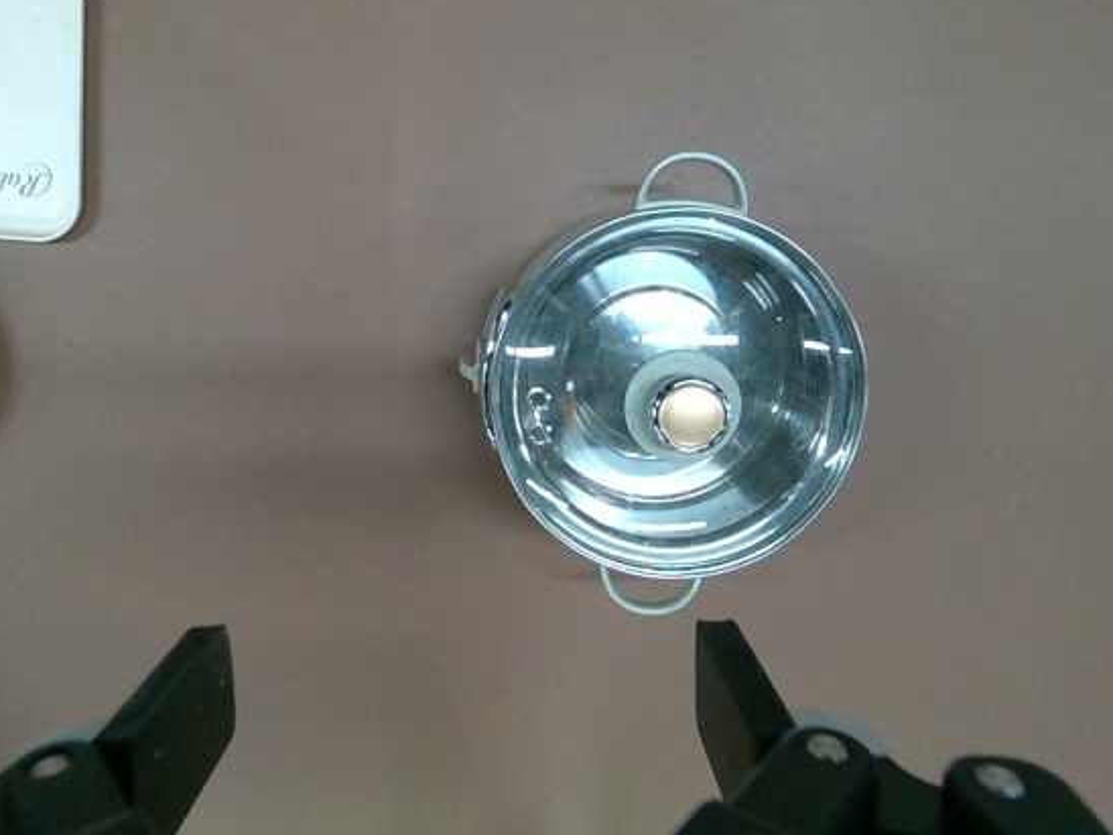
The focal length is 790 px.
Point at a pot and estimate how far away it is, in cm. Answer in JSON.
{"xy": [685, 393], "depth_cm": 45.5}
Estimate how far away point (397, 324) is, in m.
0.637
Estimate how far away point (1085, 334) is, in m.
0.621
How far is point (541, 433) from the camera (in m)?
0.521
